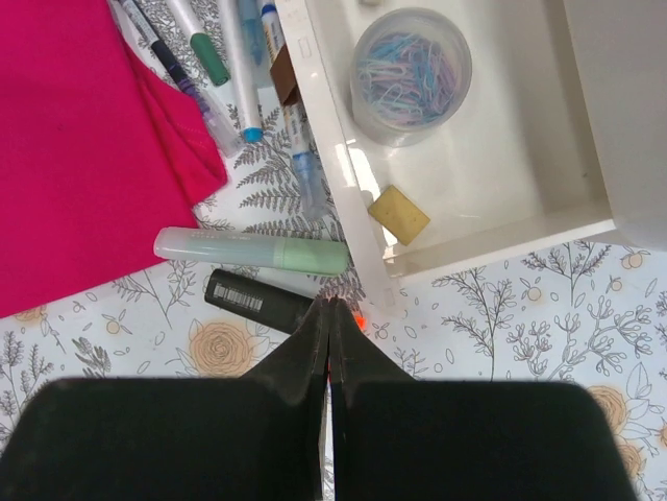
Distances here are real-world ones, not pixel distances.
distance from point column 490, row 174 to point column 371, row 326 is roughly 12.7 cm
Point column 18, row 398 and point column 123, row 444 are 34.7 cm apart.
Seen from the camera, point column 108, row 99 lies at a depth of 24.7 cm.
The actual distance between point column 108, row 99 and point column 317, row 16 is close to 13.9 cm.
